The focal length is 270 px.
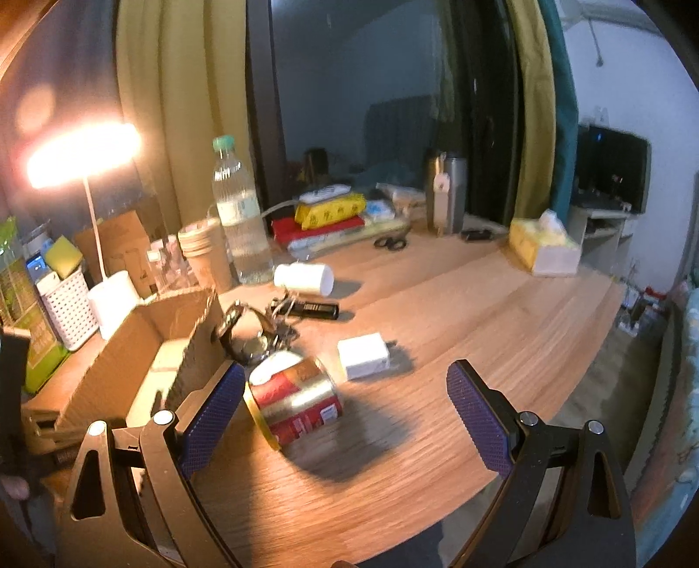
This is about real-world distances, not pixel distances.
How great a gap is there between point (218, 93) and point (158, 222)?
0.914ft

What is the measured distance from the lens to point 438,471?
15.1 centimetres

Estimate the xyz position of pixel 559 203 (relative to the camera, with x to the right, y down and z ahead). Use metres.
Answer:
(0.775, -0.297, 0.714)

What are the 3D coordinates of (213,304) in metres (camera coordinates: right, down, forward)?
(-0.128, 0.019, 0.241)

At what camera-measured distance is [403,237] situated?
50.5 cm

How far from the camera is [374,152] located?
76.4 centimetres

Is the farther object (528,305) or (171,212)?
(171,212)

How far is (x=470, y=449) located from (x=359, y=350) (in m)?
0.132

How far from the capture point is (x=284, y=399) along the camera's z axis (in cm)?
16.4

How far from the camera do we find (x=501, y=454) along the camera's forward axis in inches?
2.33

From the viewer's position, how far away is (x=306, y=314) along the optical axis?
0.321m

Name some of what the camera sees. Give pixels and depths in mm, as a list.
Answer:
- white charger block (363, 356): 235 mm
- white tub (304, 278): 348 mm
- black flashlight (314, 311): 318 mm
- watch (244, 337): 308 mm

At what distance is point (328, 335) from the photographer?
29.8 cm

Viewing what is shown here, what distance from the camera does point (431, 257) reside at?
42.6 centimetres

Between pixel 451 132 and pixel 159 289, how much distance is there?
45.59 inches

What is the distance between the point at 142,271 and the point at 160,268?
95mm

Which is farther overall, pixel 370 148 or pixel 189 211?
pixel 370 148

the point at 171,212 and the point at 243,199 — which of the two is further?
the point at 171,212
